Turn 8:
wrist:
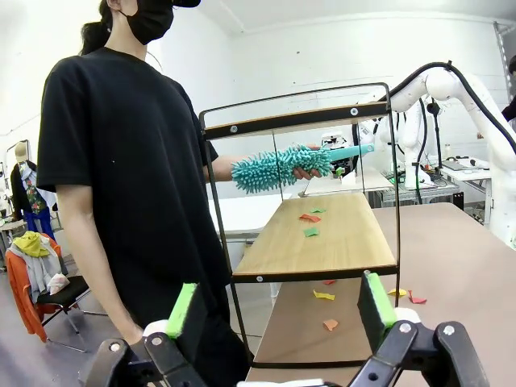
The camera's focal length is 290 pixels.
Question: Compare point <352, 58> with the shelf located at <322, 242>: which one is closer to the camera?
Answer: the shelf located at <322, 242>

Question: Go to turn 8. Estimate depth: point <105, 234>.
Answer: 42.4 centimeters

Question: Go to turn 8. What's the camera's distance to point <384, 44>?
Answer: 286.5 centimeters

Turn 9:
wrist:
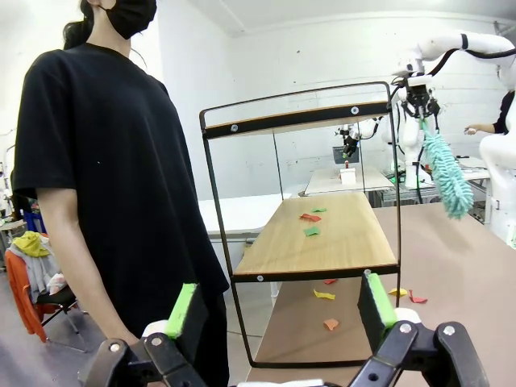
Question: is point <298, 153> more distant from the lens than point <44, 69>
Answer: yes

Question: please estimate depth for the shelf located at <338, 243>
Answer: 39.0 centimeters

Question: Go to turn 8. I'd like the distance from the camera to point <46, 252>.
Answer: 142.7 centimeters

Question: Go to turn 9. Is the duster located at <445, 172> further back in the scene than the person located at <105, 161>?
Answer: yes

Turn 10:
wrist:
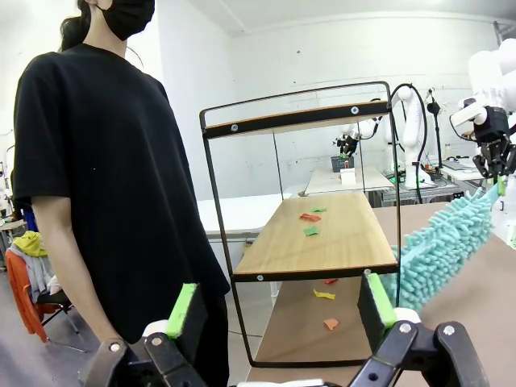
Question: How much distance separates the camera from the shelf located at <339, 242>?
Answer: 39.0 centimeters

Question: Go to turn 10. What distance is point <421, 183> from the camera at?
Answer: 186.7 centimeters

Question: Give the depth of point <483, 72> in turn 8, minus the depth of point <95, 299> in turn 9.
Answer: 229.6 centimeters

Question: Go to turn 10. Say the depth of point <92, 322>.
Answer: 36.7 centimeters

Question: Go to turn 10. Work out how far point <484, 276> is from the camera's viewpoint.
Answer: 46.8 centimeters

